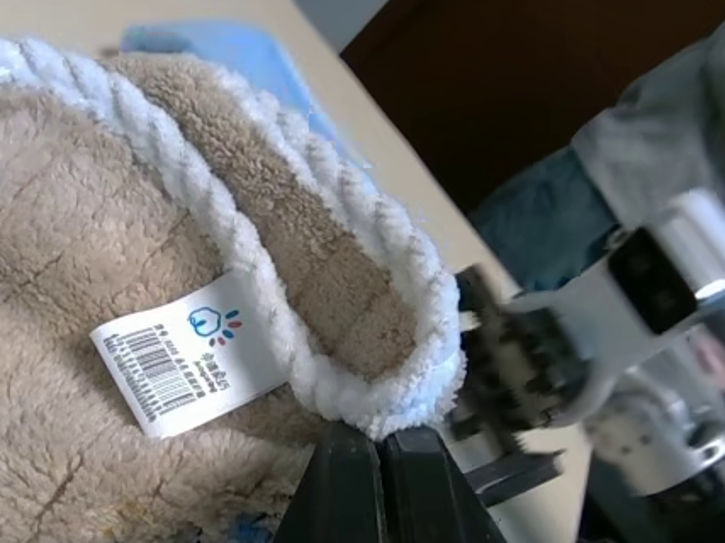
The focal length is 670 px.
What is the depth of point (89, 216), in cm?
17.6
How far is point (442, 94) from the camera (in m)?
1.69
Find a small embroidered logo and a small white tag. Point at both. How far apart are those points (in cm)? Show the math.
Small embroidered logo: pixel (213, 324), depth ≈ 17.7 cm
Small white tag: pixel (191, 358), depth ≈ 17.7 cm
Offset in the image plane ≈ 1.1 cm
Depth offset = 17.7 − 17.7 = 0.0 cm
Distance = √(offset in the image plane² + depth offset²) = √(1.1² + 0.0²) = 1.1 cm
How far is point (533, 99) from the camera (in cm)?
158.1
